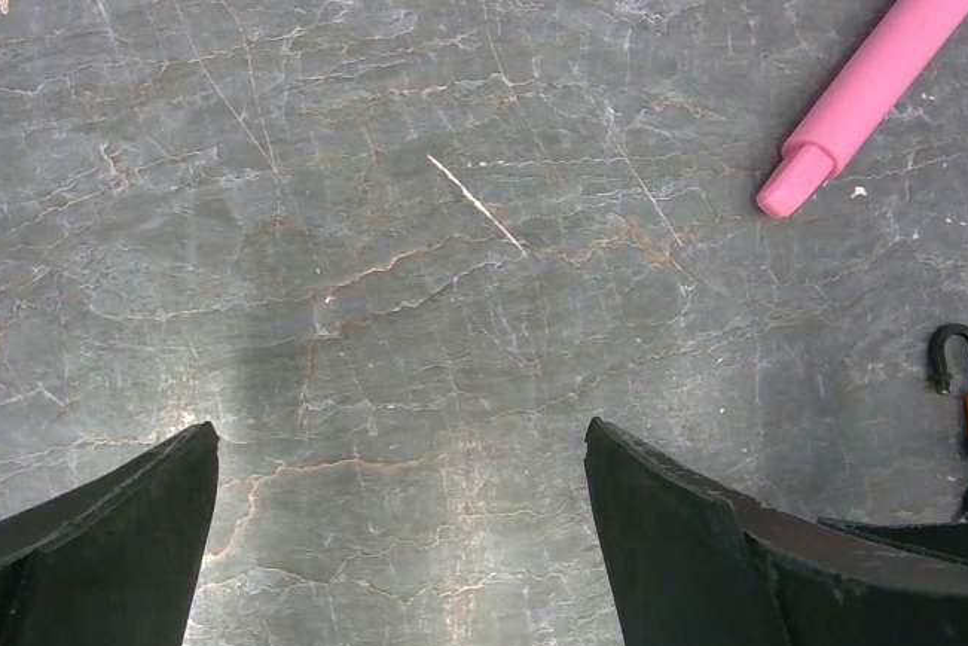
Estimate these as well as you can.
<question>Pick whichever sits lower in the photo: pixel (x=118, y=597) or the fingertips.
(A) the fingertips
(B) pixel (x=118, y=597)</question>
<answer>B</answer>
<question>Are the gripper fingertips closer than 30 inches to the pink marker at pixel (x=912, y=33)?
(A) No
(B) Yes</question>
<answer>B</answer>
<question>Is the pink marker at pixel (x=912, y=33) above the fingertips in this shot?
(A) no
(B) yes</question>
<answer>B</answer>
